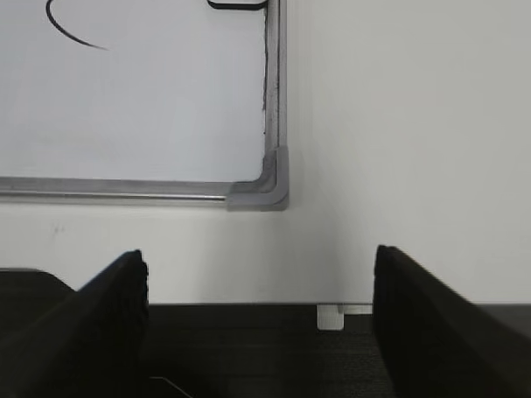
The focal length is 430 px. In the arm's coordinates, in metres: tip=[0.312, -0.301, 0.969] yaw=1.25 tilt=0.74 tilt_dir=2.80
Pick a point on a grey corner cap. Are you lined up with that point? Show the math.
Grey corner cap: pixel (265, 193)
Spot straight below the gripper: (248, 309)
Gap right in the image ~ 0.013 m
Gap up in the image ~ 0.082 m
Image right, in the arm's axes = (cos(yaw), sin(yaw)) = (cos(1.25), sin(1.25)) = (0.315, 0.949)
Image up, in the arm's axes = (-sin(yaw), cos(yaw)) = (-0.949, 0.315)
Move = gap right * image right + gap up * image up = 0.013 * (0.315, 0.949) + 0.082 * (-0.949, 0.315) = (-0.074, 0.038) m
New position = tip + move = (0.312, -0.301) + (-0.074, 0.038) = (0.238, -0.263) m
Distance to move = sqrt((-0.074)**2 + 0.038**2) = 0.083 m
Lined up (within 0.02 m)? 0.083 >= 0.02, so no
